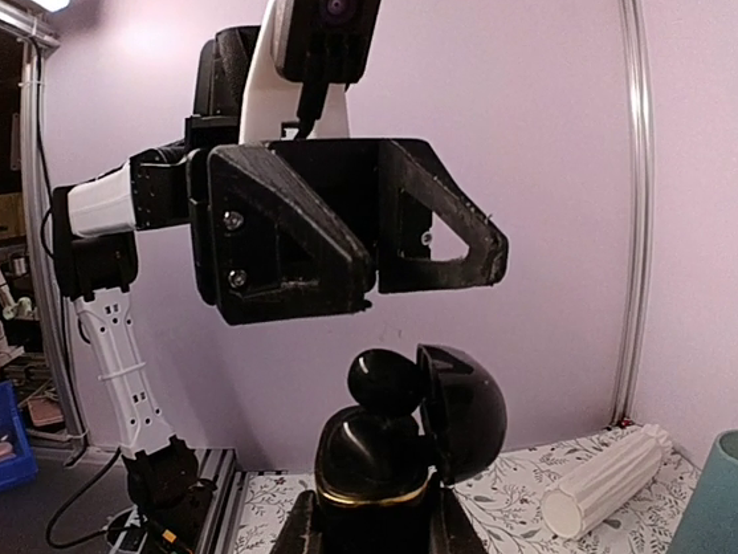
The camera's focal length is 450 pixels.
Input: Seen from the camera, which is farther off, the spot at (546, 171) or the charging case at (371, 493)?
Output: The spot at (546, 171)
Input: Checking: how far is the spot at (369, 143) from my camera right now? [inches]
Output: 7.2 inches
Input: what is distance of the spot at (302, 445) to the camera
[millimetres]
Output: 736 millimetres
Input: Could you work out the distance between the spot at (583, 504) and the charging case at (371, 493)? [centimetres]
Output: 51.0 centimetres
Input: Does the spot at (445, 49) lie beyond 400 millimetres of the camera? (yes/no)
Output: Yes
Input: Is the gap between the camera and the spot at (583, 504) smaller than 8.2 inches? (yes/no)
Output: No
